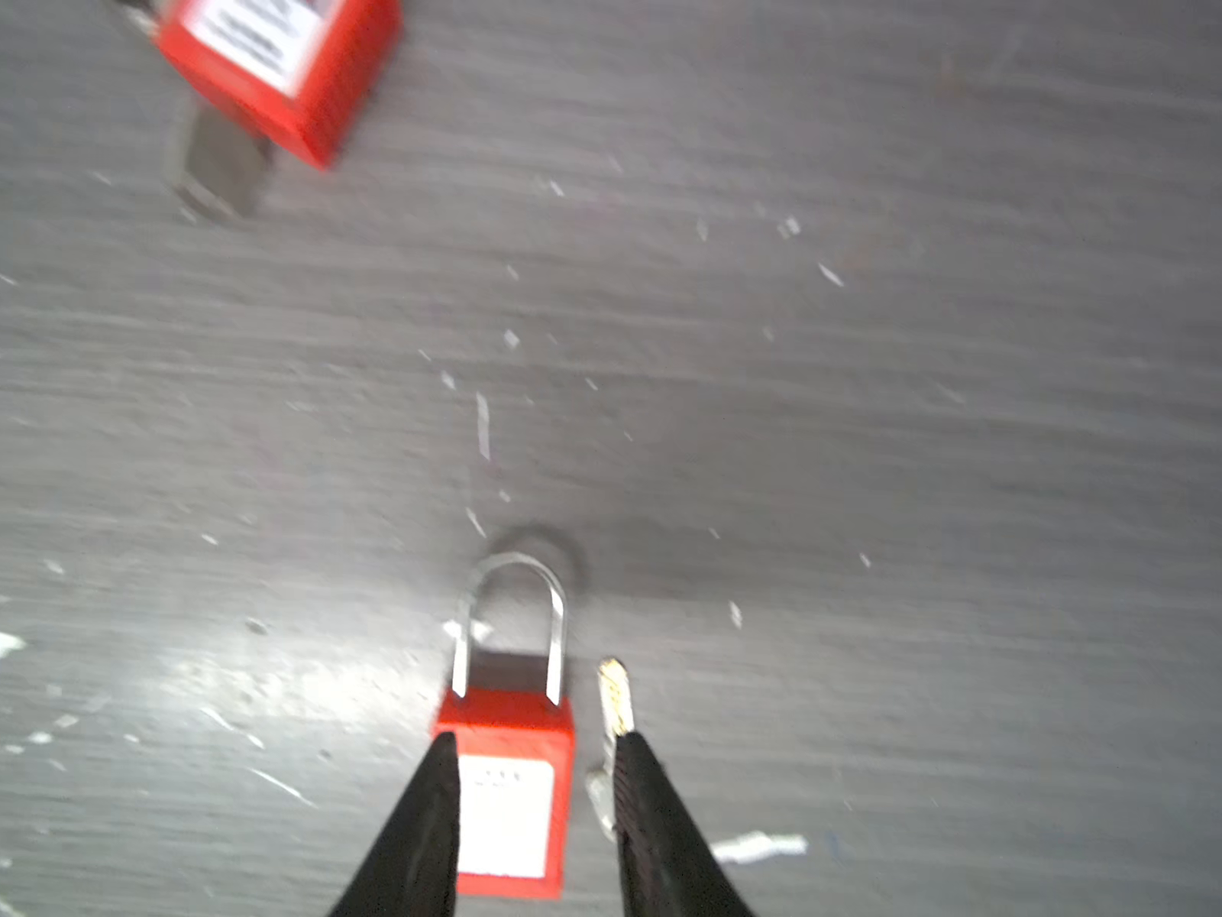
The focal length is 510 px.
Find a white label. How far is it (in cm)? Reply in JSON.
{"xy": [506, 804], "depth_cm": 13.8}
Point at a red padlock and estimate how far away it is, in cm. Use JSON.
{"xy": [511, 727], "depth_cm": 13.7}
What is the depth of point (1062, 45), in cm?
14.9
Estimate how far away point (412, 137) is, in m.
0.144
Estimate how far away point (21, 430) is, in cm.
14.6
